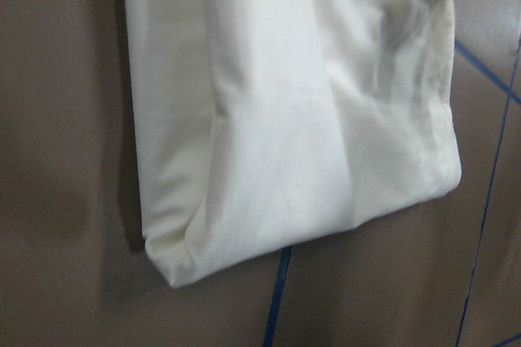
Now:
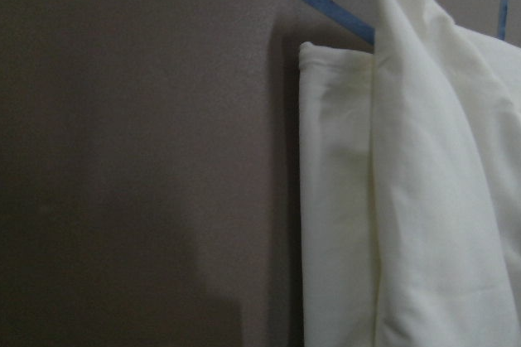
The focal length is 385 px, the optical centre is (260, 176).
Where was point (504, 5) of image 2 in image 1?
out of view
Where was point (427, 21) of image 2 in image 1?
out of view
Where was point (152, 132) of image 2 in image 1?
out of view
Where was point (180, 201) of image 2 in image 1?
out of view
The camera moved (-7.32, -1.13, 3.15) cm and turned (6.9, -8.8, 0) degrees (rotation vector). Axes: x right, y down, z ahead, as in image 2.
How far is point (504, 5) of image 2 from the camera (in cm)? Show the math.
Same point in image 1: out of view, so can't triangulate
Estimated depth ≈ 29.4 cm
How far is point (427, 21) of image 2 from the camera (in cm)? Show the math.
Same point in image 1: out of view, so can't triangulate
Estimated depth ≈ 22.7 cm
